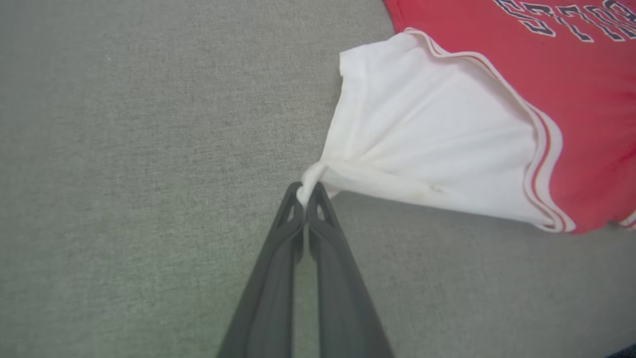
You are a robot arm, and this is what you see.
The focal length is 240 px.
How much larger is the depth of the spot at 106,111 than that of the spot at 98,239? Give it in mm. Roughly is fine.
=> By about 29 mm.
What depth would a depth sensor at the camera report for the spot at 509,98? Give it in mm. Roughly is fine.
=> 165 mm or so.
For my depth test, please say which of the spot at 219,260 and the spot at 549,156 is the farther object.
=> The spot at 549,156 sits farther back.
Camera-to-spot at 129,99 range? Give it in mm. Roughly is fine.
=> Somewhere near 154 mm.
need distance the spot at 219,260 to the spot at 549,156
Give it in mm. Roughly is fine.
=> They're about 208 mm apart.
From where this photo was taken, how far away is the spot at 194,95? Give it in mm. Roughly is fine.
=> Around 156 mm.
